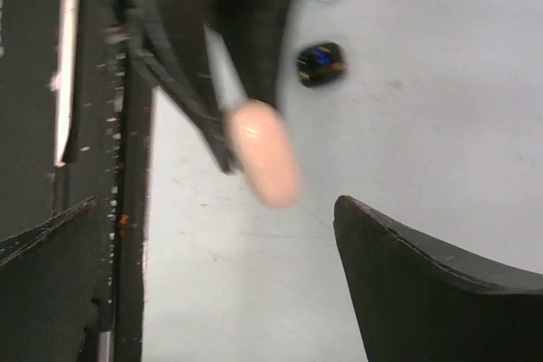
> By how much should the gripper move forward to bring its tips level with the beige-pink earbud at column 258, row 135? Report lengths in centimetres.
4.1 centimeters.
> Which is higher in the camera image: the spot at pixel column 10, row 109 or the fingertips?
The spot at pixel column 10, row 109.
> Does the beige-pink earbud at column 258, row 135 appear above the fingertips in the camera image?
Yes.
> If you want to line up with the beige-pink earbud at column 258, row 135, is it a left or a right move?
Right.
